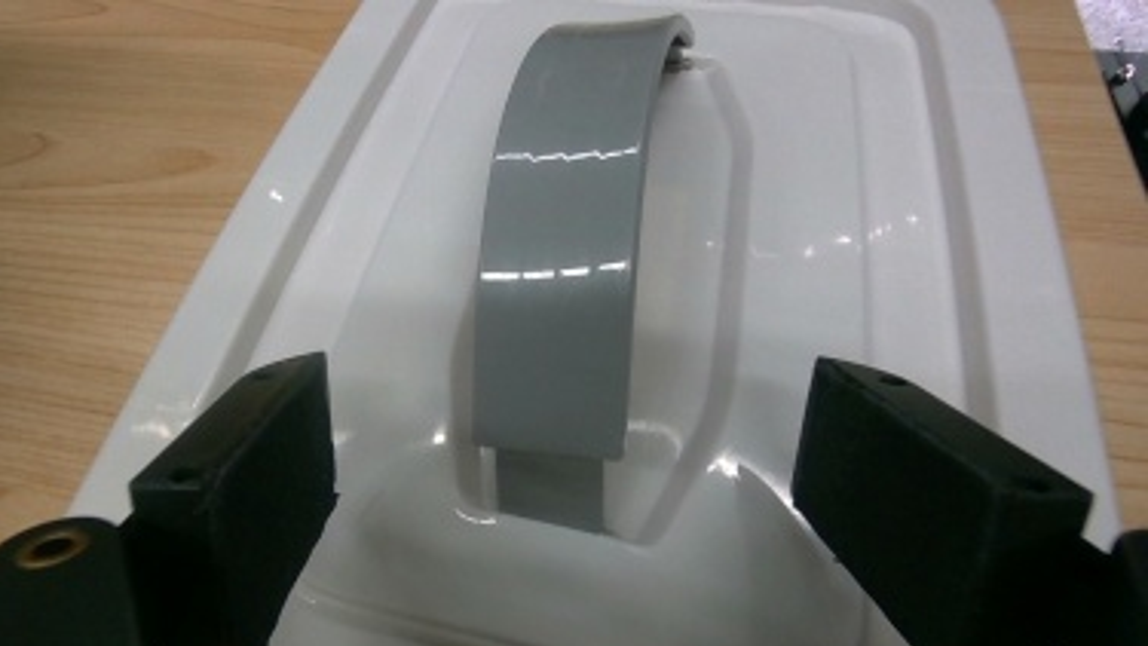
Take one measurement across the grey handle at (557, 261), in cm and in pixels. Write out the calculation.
Physical size ≈ 2.4 cm
Endpoints: (483, 250), (634, 274)
Size in pixels = √((634 − 483)² + (274 − 250)²) = 153 px
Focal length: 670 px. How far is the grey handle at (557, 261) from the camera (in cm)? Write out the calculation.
Depth = focal length × physical size / size in pixels = 670 × 2.4 / 153 = 10.5 cm
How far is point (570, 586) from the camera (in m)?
0.115
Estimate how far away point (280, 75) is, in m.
0.193
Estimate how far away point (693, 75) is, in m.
0.180
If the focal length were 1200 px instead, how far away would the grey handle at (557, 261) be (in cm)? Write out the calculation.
Depth = focal length × physical size / size in pixels = 1200 × 2.4 / 153 = 18.8 cm
